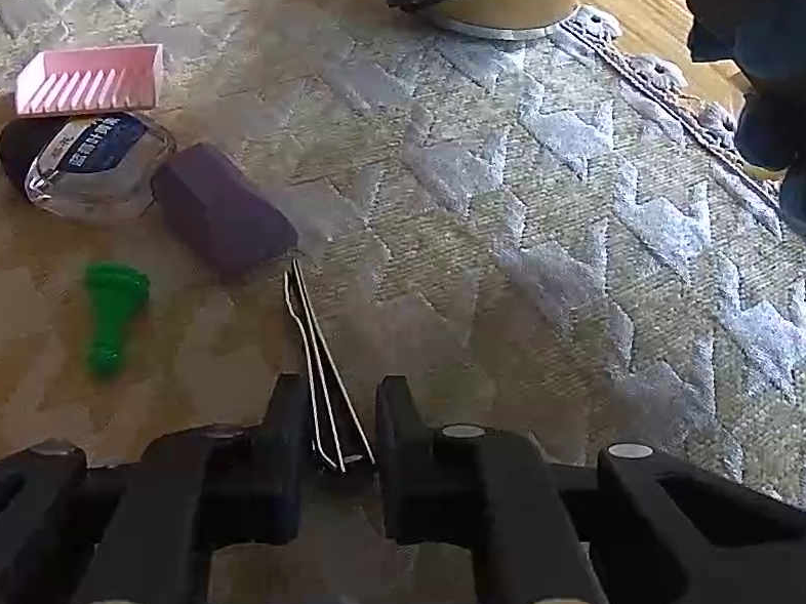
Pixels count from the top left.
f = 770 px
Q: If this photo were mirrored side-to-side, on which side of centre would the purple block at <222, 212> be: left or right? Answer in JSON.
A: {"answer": "right"}
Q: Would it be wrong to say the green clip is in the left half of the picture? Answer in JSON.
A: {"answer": "no"}
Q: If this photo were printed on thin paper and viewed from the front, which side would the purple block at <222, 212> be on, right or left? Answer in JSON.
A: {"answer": "left"}
